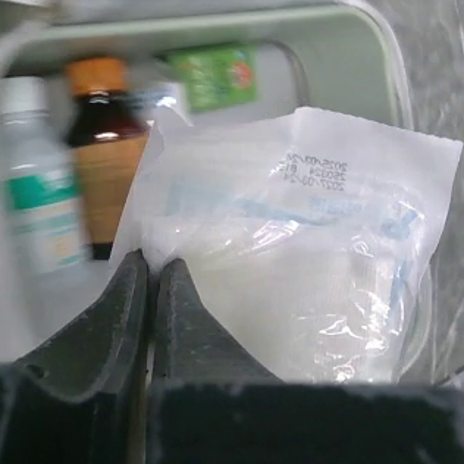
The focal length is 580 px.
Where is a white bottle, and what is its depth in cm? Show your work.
Position in the image: (40, 178)
Edges: (20, 76), (57, 271)
Size in pixels = √((57 - 20)² + (271 - 76)²) = 198 px
Actual size ≈ 8.9 cm
Distance from the camera = focal length · actual size / size in pixels = 580 · 8.9 / 198 = 26.1 cm
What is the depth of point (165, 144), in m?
0.15
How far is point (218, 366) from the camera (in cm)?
7.9
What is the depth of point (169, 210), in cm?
14.6
